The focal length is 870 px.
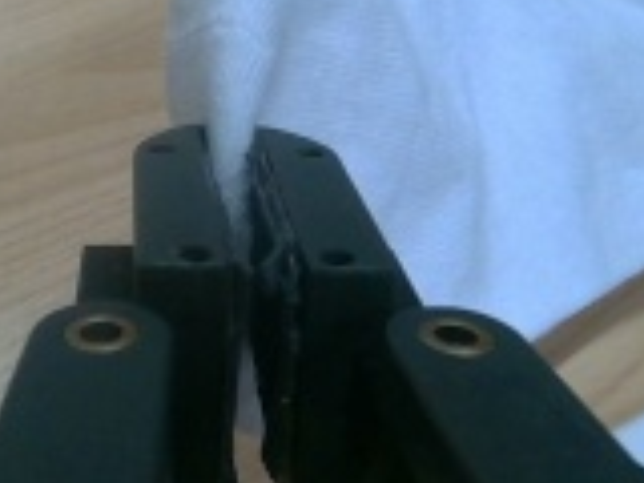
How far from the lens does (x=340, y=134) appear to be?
145 mm

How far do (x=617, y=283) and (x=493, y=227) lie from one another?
0.030 meters

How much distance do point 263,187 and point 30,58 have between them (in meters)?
0.103

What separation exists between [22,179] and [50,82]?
26mm

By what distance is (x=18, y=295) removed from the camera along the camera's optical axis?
15.2 centimetres

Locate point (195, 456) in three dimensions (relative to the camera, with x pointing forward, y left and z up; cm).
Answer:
(8.5, 1.3, -2.1)

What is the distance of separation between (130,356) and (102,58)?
0.425 feet

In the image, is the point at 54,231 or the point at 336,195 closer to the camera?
the point at 336,195

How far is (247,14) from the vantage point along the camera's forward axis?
12.1cm

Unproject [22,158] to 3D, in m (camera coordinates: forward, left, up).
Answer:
(0.168, 0.060, 0.017)

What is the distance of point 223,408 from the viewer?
86 mm

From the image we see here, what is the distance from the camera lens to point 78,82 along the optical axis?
0.182 metres

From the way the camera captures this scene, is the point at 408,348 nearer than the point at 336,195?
Yes

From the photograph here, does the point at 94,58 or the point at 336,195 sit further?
the point at 94,58

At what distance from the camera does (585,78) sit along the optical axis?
19.7 cm

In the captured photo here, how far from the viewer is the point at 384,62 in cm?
15.1

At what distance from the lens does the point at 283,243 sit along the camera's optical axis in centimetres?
9.2

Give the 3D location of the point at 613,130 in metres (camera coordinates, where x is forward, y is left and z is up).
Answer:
(0.198, -0.060, 0.024)

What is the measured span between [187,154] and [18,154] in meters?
0.076

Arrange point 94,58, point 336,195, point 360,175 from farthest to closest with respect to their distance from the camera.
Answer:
1. point 94,58
2. point 360,175
3. point 336,195

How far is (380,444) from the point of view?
84 millimetres

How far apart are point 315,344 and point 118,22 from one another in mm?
133

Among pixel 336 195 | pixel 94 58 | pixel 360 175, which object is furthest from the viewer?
pixel 94 58
